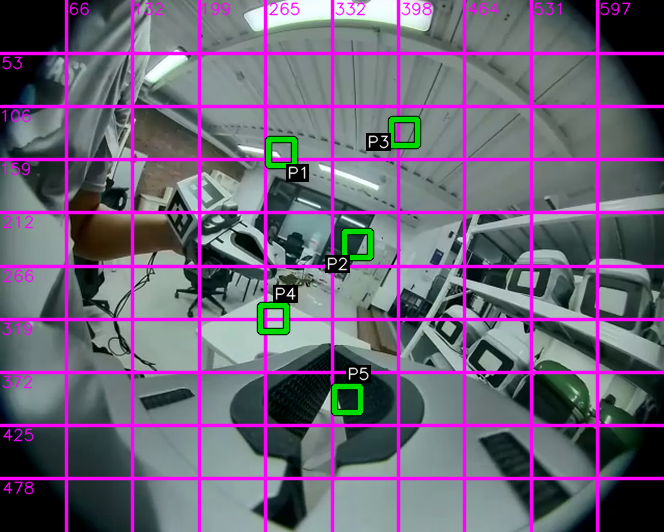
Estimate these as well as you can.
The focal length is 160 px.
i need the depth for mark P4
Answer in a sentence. It's about 83 cm away.
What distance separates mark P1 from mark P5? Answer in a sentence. The distance is about 455 cm.
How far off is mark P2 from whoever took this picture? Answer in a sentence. That's 436 cm.
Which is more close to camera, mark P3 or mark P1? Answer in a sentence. It looks like mark P3 is nearer.
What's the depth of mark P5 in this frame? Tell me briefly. 8 cm.
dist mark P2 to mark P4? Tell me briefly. Best guess: 379 cm.
